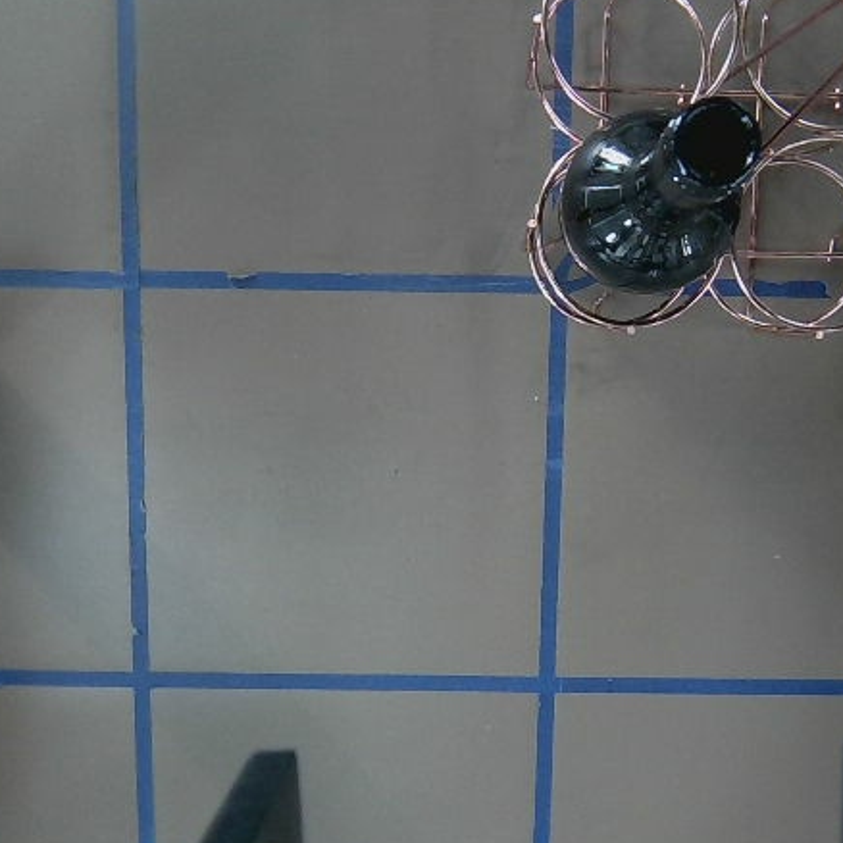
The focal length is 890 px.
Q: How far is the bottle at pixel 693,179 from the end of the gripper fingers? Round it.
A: 17 centimetres from the fingertips.
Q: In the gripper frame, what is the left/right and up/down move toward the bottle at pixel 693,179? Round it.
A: The gripper should go 4 centimetres to the right and 12 centimetres up.
